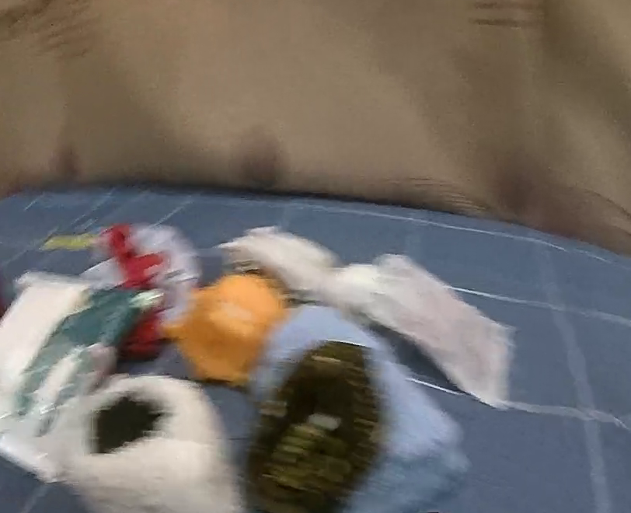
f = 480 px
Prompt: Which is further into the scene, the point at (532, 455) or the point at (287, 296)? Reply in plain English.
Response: The point at (287, 296) is the more distant one.

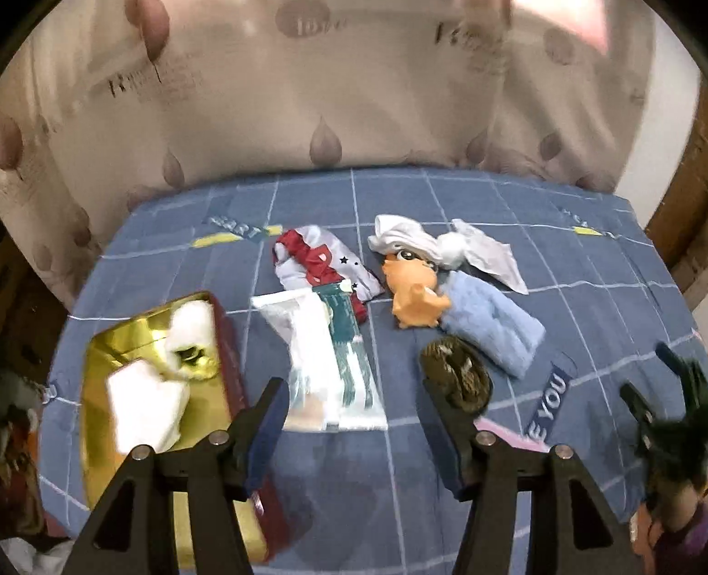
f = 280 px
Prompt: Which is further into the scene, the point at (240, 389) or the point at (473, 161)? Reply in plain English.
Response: The point at (473, 161) is the more distant one.

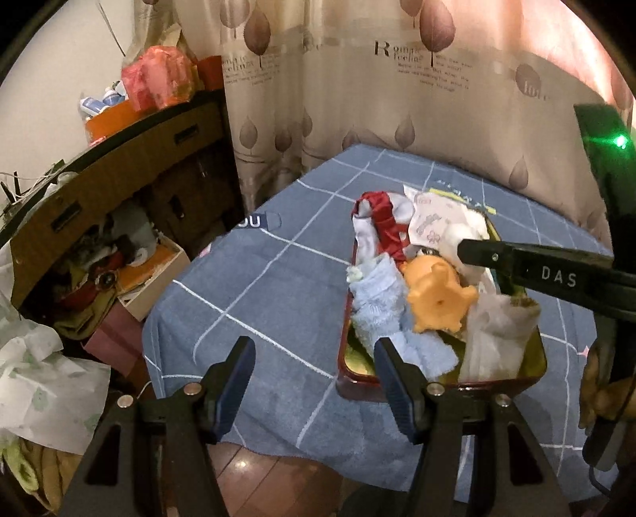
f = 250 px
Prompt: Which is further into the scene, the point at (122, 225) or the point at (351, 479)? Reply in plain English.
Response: The point at (122, 225) is the more distant one.

